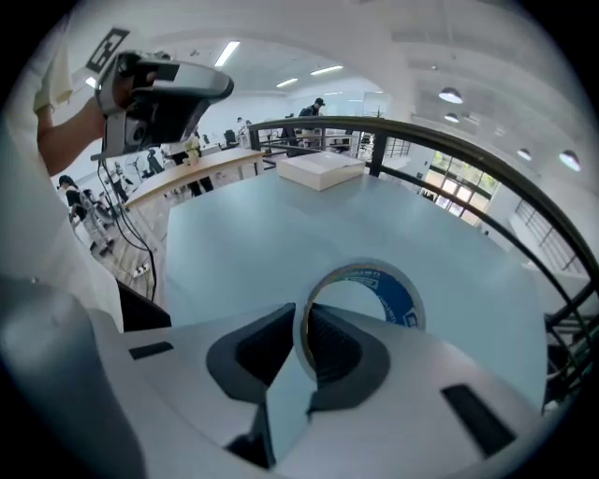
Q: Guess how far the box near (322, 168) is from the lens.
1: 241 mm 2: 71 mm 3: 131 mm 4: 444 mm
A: 4: 444 mm
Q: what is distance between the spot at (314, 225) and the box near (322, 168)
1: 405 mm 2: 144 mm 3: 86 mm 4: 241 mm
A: 4: 241 mm
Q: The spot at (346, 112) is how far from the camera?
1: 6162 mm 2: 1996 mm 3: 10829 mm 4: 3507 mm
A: 4: 3507 mm
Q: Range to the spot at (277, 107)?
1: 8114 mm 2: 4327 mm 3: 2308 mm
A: 2: 4327 mm
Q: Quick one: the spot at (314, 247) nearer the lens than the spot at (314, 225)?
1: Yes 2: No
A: 1: Yes
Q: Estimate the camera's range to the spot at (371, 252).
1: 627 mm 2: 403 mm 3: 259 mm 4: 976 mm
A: 3: 259 mm
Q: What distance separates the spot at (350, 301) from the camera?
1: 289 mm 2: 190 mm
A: 2: 190 mm
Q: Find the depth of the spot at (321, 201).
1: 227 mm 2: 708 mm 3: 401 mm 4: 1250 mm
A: 3: 401 mm
